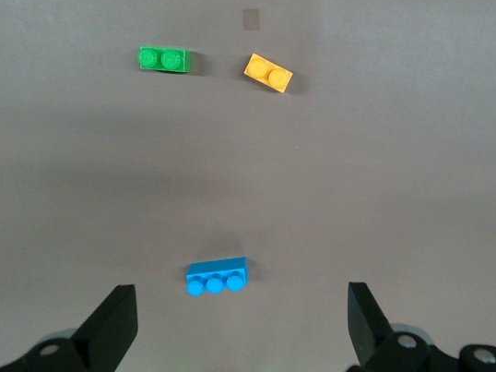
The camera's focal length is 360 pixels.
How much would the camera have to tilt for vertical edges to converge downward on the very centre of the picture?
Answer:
18°
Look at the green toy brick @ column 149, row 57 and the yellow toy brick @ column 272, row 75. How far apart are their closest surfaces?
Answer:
8.1 centimeters
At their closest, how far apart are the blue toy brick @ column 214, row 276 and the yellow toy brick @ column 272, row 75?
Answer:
27.8 centimeters
